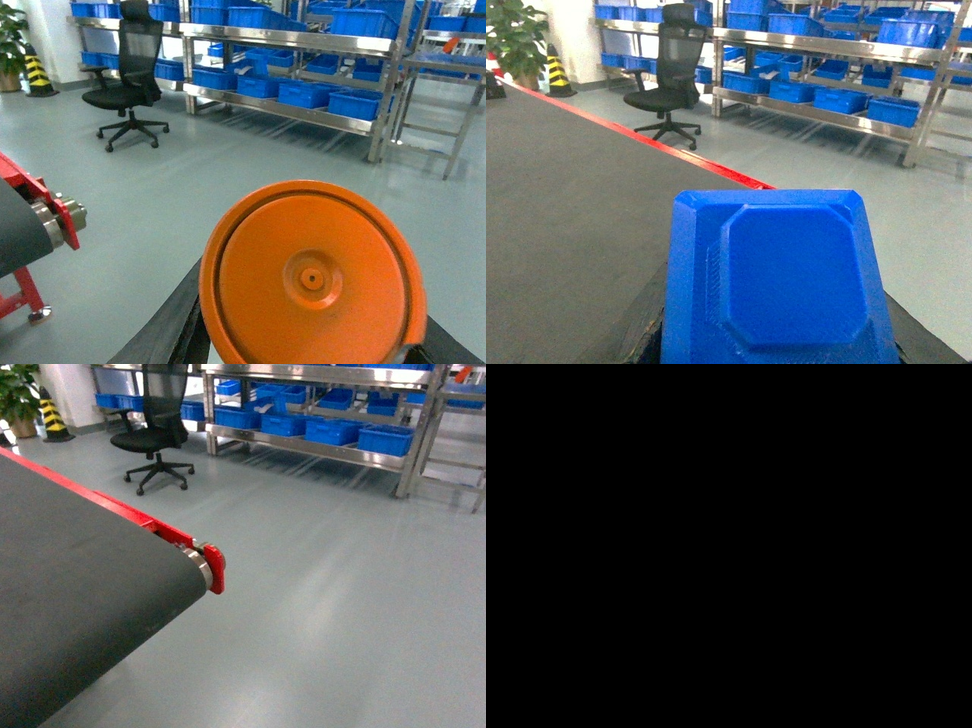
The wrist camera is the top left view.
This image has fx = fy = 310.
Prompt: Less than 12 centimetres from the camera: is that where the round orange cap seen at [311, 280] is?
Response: Yes

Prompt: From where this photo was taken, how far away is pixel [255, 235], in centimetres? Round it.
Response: Depth: 7 centimetres.

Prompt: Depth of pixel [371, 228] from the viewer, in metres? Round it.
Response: Roughly 0.07 metres from the viewpoint.

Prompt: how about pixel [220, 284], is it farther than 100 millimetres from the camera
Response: No

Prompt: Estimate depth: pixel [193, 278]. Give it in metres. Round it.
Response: It's roughly 0.07 metres from the lens.

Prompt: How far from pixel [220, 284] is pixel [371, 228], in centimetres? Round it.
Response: Best guess: 3 centimetres.

